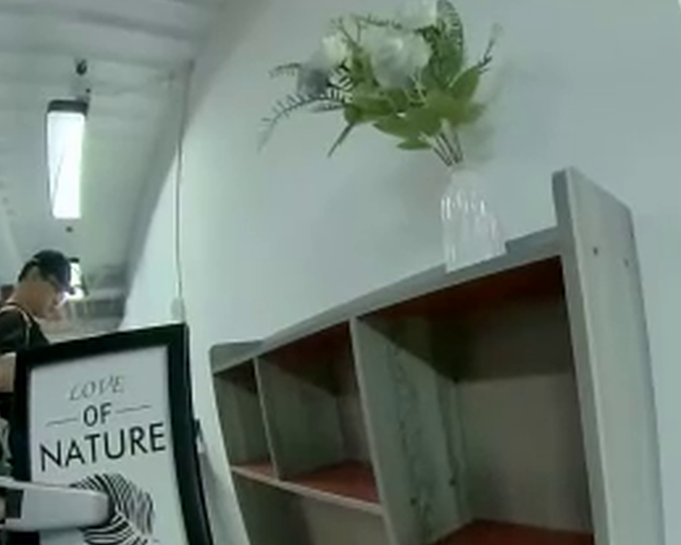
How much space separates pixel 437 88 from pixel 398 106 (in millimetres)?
43

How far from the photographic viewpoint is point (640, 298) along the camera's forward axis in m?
0.279

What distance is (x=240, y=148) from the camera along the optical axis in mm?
1304

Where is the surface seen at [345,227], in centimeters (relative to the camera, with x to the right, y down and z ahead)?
(0.8, -7.6, 73.7)

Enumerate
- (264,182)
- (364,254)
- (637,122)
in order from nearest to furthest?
(637,122), (364,254), (264,182)

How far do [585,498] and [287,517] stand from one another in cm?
79.7

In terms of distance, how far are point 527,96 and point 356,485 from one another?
0.537 meters

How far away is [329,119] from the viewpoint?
82.9 cm

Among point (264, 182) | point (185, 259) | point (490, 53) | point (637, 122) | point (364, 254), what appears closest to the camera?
point (637, 122)

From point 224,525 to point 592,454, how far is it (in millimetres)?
1923

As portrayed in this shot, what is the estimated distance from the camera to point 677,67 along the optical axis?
286 millimetres

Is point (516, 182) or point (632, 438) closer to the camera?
point (632, 438)

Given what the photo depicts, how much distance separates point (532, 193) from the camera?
0.410 metres

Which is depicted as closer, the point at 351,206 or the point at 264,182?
the point at 351,206

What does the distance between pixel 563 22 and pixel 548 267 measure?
332 mm

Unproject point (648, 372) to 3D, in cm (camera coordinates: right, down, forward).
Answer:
(25.2, 7.4, 25.9)

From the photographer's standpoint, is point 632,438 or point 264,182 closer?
point 632,438

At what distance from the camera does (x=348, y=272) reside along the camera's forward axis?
2.358 feet

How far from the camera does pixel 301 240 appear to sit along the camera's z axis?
889 millimetres

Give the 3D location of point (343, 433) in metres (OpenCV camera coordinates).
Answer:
(-0.009, 0.282, 0.711)

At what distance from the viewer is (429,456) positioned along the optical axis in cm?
42.7

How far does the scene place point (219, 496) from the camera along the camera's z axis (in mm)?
1676

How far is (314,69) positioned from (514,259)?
0.277m
